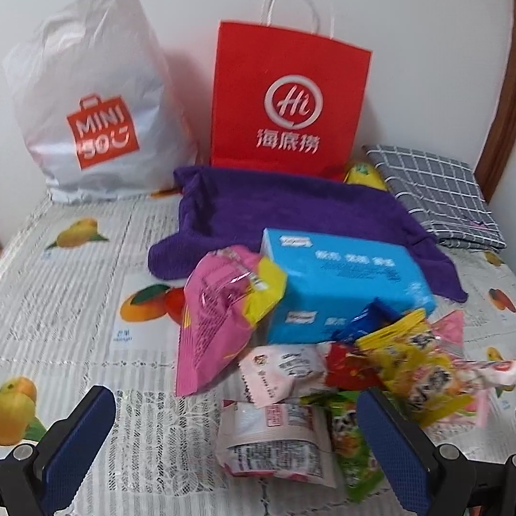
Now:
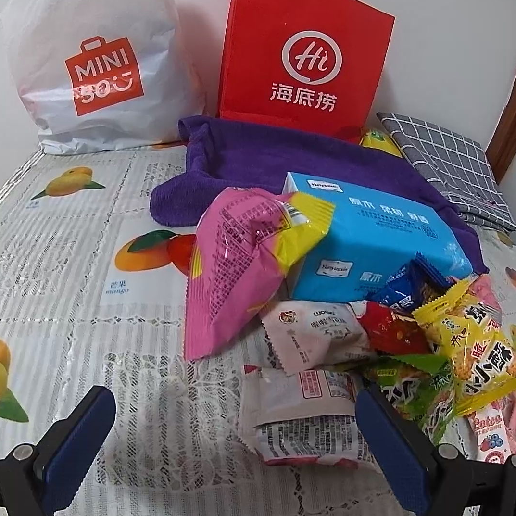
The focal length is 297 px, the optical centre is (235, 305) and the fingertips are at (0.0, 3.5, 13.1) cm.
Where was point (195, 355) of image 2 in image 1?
[185, 392]
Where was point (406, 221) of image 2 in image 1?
[369, 268]
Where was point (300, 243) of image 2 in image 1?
[263, 304]
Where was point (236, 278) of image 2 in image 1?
[213, 334]
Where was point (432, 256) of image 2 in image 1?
[391, 299]
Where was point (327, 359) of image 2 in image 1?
[292, 394]
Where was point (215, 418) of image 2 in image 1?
[199, 441]
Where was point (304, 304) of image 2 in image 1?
[275, 348]
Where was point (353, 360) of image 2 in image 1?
[315, 394]
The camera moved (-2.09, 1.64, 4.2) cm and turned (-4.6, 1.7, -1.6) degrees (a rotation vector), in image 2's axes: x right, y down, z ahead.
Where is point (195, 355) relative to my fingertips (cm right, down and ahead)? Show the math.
Same point in image 1: (185, 392)
Lens distortion: too large to triangulate
Depth ≈ 16.0 cm
Right of the camera = (x - centre x) · depth / focal length = (195 - 235) · 16.0 / 297 = -2.2 cm
Down from the camera = (y - centre y) · depth / focal length = (355 - 305) · 16.0 / 297 = 2.7 cm
Offset = (right, down, depth) - fingertips = (-2.2, 2.7, 16.0) - (0.0, 3.5, 13.1) = (-2.2, -0.8, 2.9) cm
Between the fingers? no
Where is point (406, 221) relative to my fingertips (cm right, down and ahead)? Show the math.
Same point in image 1: (369, 268)
Lens distortion: too large to triangulate
Depth ≈ 19.3 cm
Right of the camera ≈ 13.1 cm
Down from the camera ≈ -6.5 cm
Offset = (right, down, depth) - fingertips = (13.1, -6.5, 19.3) - (0.0, 3.5, 13.1) = (13.1, -10.0, 6.2) cm
Between the fingers? no
